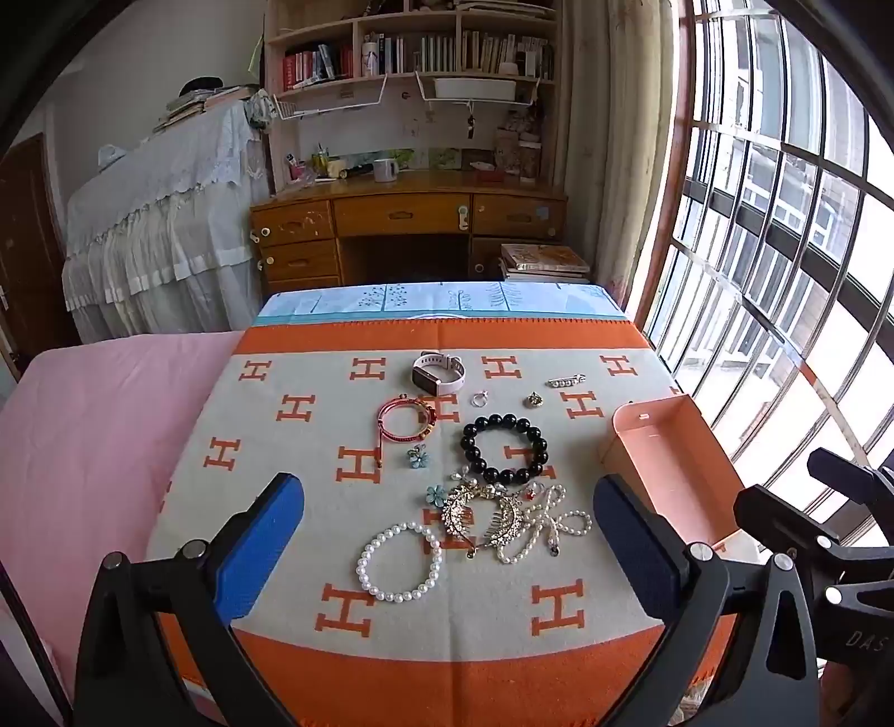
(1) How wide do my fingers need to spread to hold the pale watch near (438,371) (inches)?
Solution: 2.7 inches
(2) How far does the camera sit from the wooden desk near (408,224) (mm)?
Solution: 1136 millimeters
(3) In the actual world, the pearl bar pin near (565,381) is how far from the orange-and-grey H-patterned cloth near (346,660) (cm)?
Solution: 39.2 centimeters
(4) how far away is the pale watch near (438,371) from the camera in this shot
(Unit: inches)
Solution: 17.4 inches
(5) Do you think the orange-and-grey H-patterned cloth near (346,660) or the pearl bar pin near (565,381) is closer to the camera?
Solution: the orange-and-grey H-patterned cloth
